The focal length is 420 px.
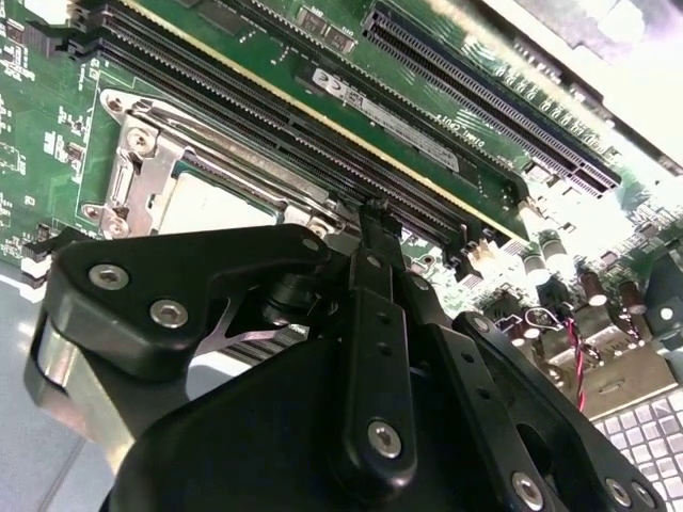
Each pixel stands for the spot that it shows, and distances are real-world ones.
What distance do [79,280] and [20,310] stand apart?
16.9cm

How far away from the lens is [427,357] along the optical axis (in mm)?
98

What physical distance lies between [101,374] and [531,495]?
0.230 ft

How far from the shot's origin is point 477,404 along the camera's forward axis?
79mm

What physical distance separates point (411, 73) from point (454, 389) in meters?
0.089

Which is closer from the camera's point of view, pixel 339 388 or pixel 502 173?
pixel 339 388

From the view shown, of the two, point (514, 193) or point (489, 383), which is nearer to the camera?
point (489, 383)

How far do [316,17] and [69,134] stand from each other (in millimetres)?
101

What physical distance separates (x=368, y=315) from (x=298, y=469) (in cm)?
3.7

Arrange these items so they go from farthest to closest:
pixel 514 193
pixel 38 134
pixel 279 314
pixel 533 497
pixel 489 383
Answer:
pixel 38 134 → pixel 514 193 → pixel 279 314 → pixel 489 383 → pixel 533 497

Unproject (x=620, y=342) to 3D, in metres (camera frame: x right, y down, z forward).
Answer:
(0.110, 0.035, 0.165)

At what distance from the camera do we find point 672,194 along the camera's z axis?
0.138m

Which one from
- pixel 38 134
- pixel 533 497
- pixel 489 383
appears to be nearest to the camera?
pixel 533 497

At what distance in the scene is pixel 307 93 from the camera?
10.3 cm

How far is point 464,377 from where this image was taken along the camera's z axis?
0.086 metres

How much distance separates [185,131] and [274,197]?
3.7cm

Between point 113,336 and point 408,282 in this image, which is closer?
point 113,336

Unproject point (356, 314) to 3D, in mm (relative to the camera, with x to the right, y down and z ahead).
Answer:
(4, 13, 91)

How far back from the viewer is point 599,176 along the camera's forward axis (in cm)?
12.5

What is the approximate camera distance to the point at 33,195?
174mm

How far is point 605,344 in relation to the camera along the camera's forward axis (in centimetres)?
16.6

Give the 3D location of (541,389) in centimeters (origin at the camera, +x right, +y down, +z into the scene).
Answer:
(4.8, 3.2, 9.9)

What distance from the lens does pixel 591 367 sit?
0.176 meters
